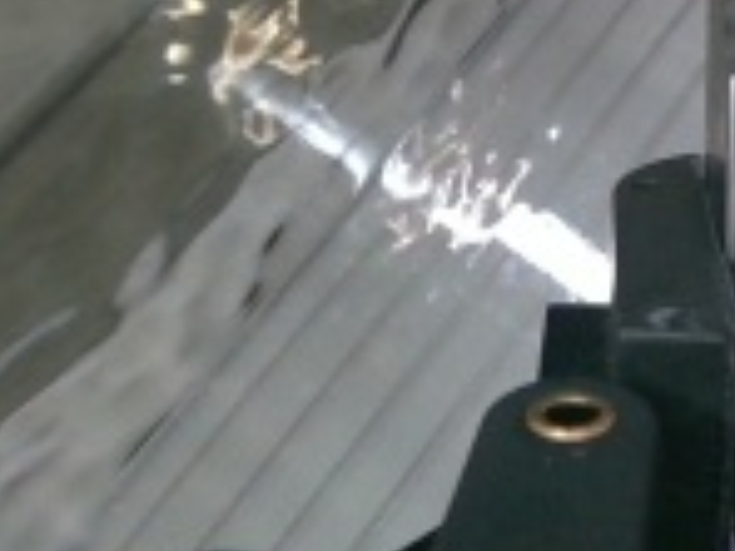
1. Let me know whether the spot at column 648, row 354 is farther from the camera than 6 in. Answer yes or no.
No.
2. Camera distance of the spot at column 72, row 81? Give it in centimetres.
The depth is 13.7 cm.
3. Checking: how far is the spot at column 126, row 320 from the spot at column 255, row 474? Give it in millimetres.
Roughly 36 mm in a straight line.
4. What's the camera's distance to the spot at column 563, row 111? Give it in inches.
Roughly 7.8 in.
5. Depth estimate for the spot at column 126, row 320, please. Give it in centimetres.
Close to 16.9 cm.
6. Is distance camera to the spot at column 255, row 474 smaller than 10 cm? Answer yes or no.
No.
